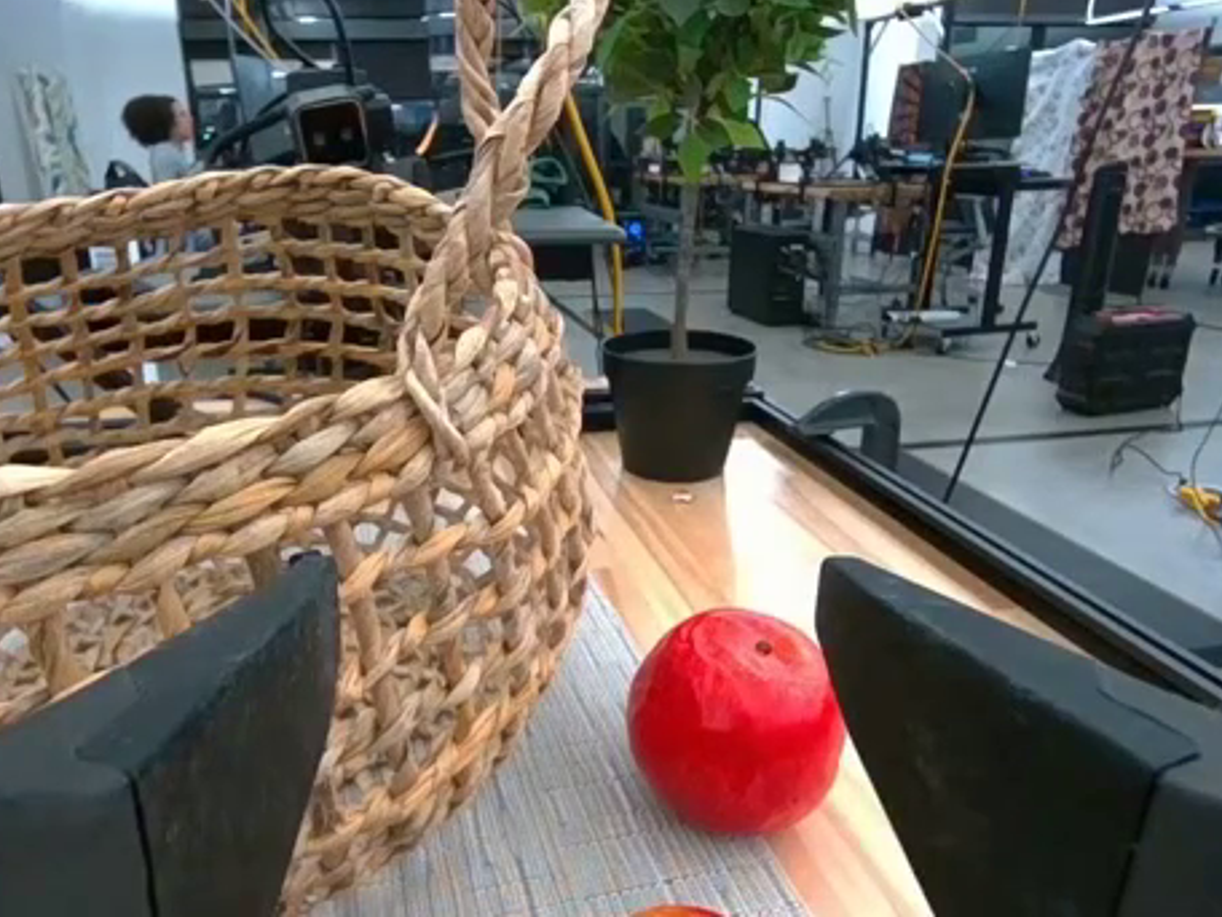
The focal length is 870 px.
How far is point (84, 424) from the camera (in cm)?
38.9
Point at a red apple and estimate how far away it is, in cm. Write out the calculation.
Position in the image: (735, 719)
Opposite edges: (735, 609), (735, 832)
Apparent size = 832 - 609 = 223 px
True size ≈ 7.7 cm
Depth = focal length · true size / apparent size = 870 · 7.7 / 223 = 30.0 cm
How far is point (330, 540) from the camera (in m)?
0.20
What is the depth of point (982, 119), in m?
4.56
